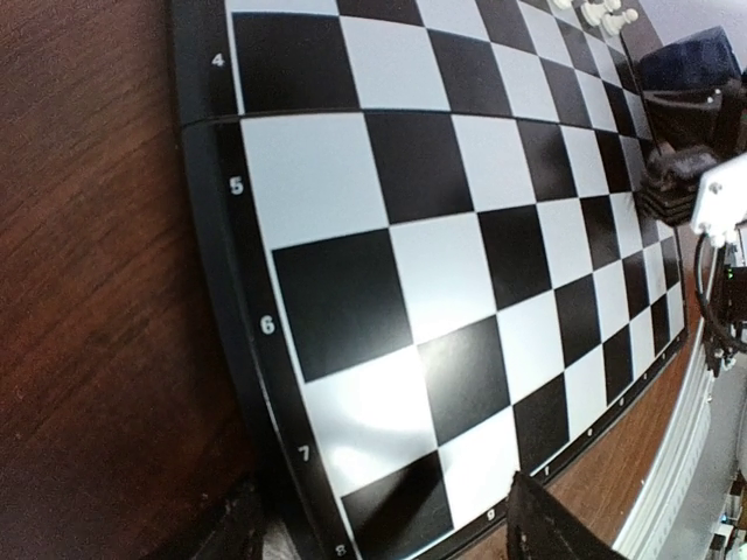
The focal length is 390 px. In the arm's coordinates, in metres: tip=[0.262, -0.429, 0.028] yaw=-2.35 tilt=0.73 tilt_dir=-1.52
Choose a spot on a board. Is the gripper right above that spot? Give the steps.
Board: at (447, 291)
Where the gripper would land: (374, 485)
Error right in the image ≈ 0.024 m
Error up in the image ≈ 0.054 m
Image right, in the arm's axes = (cos(yaw), sin(yaw)) = (cos(-2.35), sin(-2.35)) = (-0.703, -0.711)
Image up, in the arm's axes = (-sin(yaw), cos(yaw)) = (0.711, -0.703)
Move = error right × image right + error up × image up = 0.024 × (-0.703, -0.711) + 0.054 × (0.711, -0.703) = (0.022, -0.055) m
Goal = tip + move = (0.262, -0.429) + (0.022, -0.055) = (0.284, -0.484) m
Distance to move = √(0.022² + (-0.055)²) = 0.059 m
Lined up (within 0.02 m)? 0.059 ≥ 0.02, so no
